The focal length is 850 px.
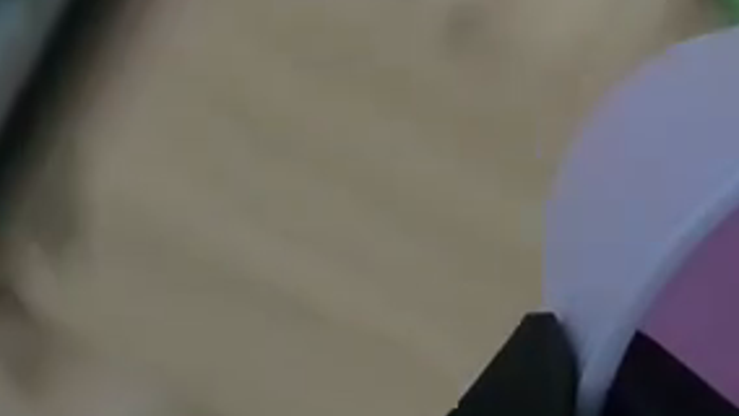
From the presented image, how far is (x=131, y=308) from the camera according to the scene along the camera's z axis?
392 millimetres

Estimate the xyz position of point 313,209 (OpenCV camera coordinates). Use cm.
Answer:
(-2.2, 0.1, 37.4)

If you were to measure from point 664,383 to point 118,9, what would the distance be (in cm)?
36.8

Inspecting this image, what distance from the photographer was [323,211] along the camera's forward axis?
373mm

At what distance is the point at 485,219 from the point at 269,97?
10.7 cm

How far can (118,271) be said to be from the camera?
39.2cm

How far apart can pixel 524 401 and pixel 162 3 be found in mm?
347

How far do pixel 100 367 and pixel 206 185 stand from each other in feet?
0.396

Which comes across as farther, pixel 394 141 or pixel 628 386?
pixel 394 141

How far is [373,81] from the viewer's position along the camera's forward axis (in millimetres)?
367

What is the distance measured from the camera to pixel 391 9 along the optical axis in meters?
0.364

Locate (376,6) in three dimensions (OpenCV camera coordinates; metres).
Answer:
(0.004, -0.086, 0.366)

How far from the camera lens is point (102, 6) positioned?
41.0 cm

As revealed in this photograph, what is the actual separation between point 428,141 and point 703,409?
0.294 metres

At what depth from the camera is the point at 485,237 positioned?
1.174 feet

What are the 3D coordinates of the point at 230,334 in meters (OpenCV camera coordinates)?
(-0.059, 0.055, 0.383)

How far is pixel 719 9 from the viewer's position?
37.1 cm

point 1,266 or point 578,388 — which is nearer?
point 578,388

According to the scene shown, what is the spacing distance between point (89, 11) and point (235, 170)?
10.8 centimetres

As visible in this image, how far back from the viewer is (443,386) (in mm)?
363

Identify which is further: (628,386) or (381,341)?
(381,341)
